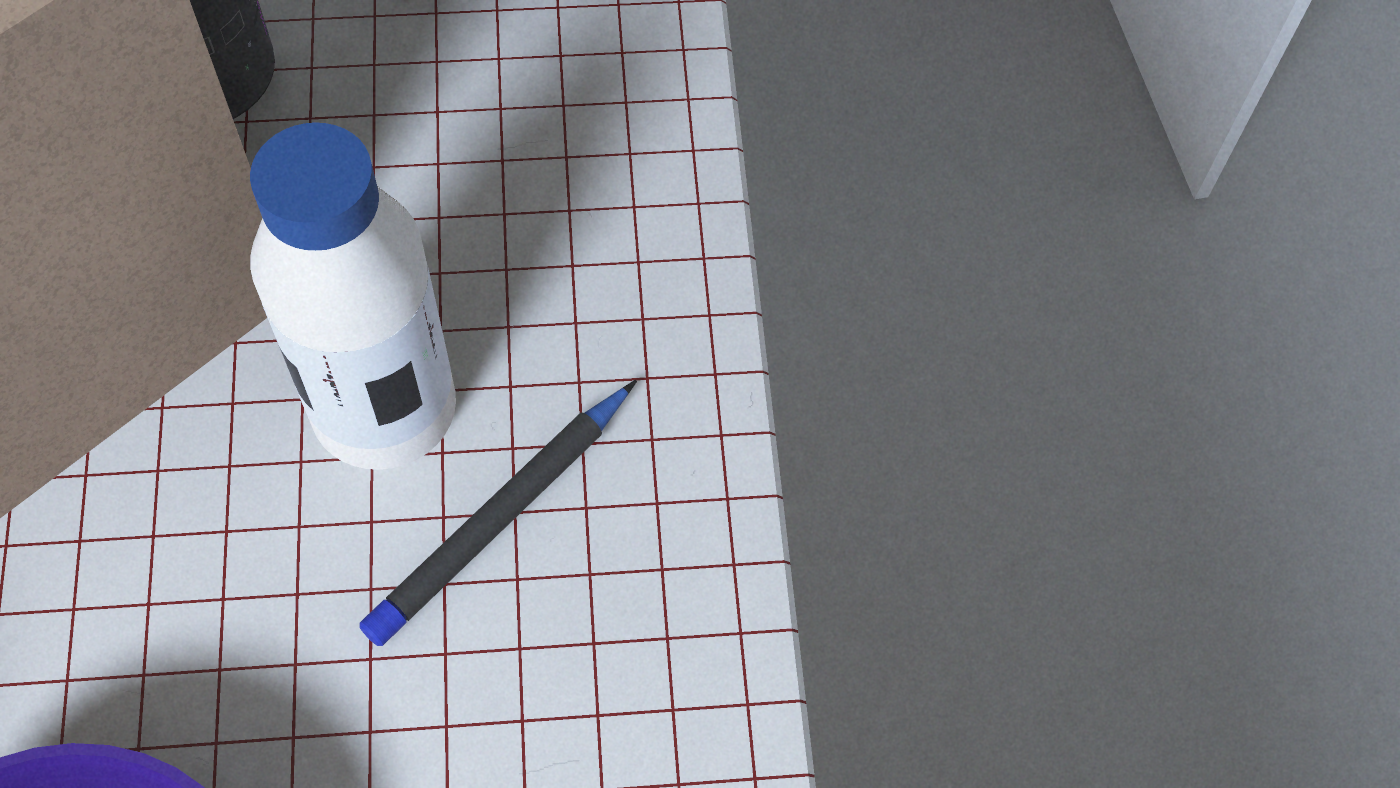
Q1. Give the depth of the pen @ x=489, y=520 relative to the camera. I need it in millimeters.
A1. 506 mm

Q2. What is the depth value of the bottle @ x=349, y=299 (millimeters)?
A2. 439 mm

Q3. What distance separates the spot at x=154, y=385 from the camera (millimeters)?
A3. 525 mm

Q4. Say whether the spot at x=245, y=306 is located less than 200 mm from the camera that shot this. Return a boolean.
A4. False

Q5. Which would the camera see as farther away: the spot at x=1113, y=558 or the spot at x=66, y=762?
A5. The spot at x=1113, y=558

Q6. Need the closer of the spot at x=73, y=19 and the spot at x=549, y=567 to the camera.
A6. The spot at x=73, y=19

